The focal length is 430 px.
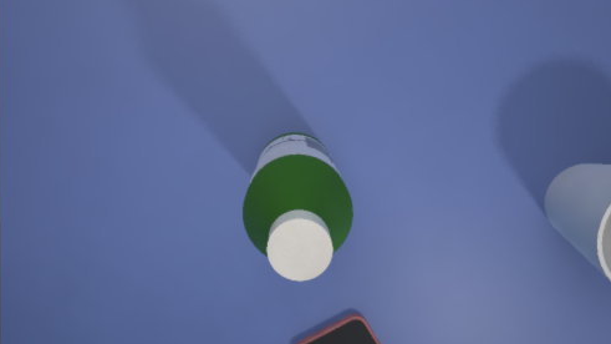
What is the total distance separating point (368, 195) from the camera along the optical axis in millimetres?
373

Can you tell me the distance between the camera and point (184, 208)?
0.369m

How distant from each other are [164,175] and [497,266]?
0.989ft

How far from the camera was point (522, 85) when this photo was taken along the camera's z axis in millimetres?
357

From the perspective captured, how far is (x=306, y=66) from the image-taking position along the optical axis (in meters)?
0.347

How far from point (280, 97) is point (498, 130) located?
0.183 m

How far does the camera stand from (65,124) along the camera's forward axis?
0.349 meters

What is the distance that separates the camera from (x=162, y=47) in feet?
1.111

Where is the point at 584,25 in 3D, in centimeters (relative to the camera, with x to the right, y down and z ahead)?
(21.9, -11.6, 34.9)

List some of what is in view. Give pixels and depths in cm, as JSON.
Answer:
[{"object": "bottle", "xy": [298, 196], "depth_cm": 21.9}]

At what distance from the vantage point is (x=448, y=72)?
353 millimetres

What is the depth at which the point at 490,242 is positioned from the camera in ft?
1.268

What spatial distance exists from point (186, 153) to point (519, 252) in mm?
302

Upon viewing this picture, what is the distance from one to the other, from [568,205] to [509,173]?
0.049 metres

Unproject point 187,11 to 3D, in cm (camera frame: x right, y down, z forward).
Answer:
(-9.6, -13.0, 33.3)
